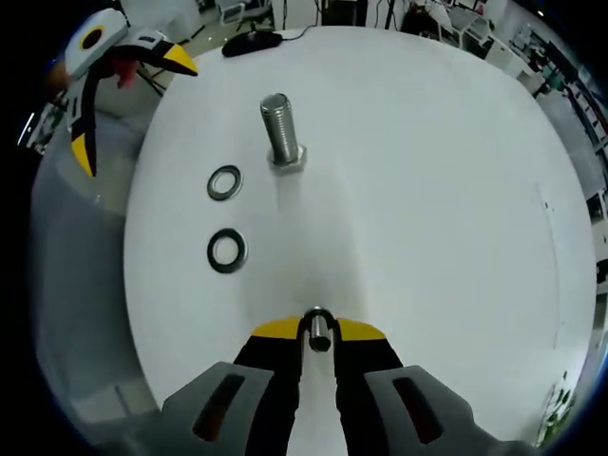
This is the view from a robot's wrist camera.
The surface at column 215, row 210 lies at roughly 159 millimeters from the camera.
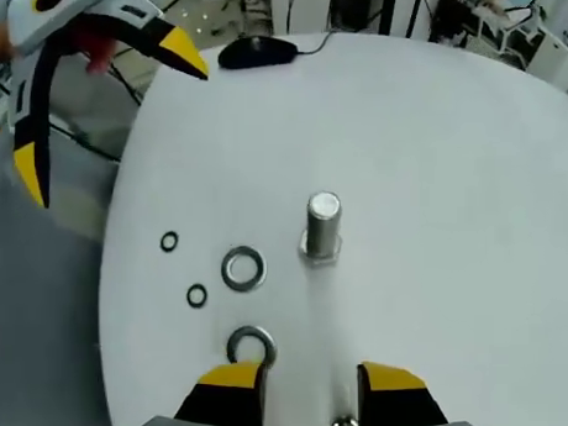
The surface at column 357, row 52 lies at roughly 337 millimeters from the camera.
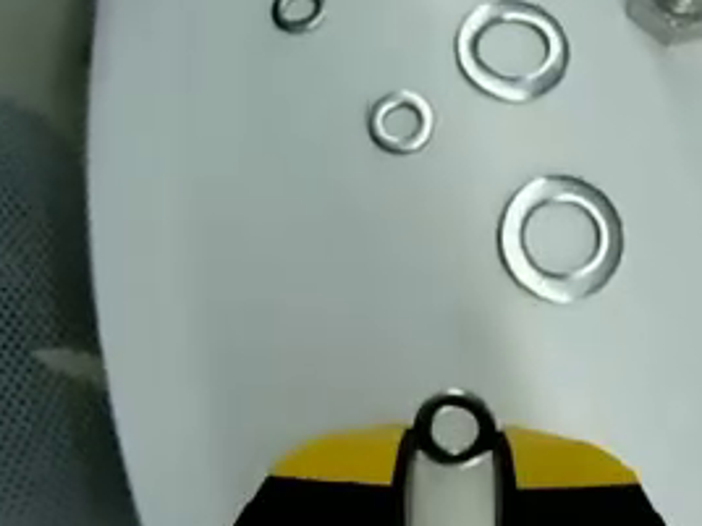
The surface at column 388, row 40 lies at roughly 167 millimeters from the camera.
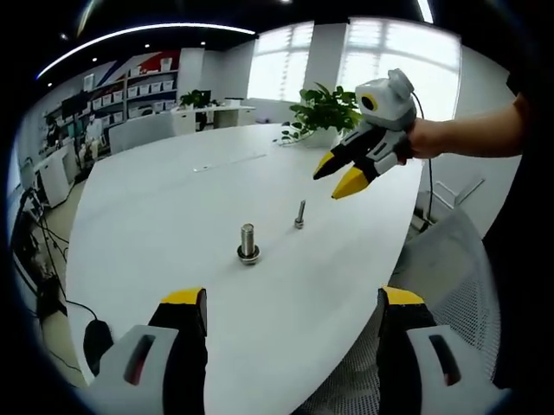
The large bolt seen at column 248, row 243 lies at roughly 257 millimeters from the camera.
